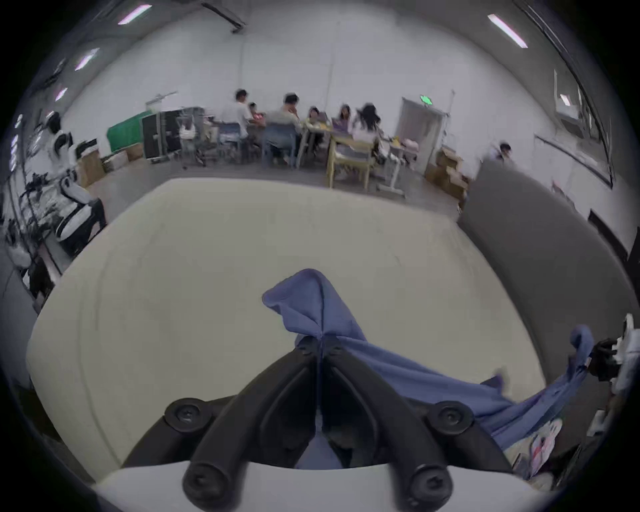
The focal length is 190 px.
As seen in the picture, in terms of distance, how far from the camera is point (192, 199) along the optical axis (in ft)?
2.507

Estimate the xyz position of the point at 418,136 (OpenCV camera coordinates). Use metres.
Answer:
(3.072, -3.766, 4.624)

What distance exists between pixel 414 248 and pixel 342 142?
81.12 inches

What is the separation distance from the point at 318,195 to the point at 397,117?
5.221 metres

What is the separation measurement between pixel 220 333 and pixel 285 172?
2.873 meters

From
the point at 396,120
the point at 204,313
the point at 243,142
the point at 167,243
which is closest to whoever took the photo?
the point at 204,313

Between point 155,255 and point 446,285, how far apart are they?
3.231 feet

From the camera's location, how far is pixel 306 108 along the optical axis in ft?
13.454

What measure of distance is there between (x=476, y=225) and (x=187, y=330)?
135.9cm

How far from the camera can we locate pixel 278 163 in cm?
314.1

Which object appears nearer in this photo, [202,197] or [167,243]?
[167,243]

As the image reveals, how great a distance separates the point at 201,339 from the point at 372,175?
377.9 cm

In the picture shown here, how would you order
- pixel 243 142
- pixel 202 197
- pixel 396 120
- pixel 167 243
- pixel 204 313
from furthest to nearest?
pixel 396 120 → pixel 243 142 → pixel 202 197 → pixel 167 243 → pixel 204 313

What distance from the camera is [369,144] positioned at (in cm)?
211.6

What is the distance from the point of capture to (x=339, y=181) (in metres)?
2.776

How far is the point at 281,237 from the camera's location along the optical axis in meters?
0.622

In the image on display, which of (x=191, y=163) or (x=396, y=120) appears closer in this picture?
(x=191, y=163)

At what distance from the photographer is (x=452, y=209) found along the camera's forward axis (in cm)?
311.0

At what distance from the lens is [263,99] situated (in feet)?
12.695

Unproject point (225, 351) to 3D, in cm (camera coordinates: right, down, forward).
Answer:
(-19.0, 19.0, 31.8)

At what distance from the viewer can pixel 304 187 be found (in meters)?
1.013

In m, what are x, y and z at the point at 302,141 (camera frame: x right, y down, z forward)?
(-0.294, -1.884, 2.727)

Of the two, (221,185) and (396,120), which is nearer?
(221,185)
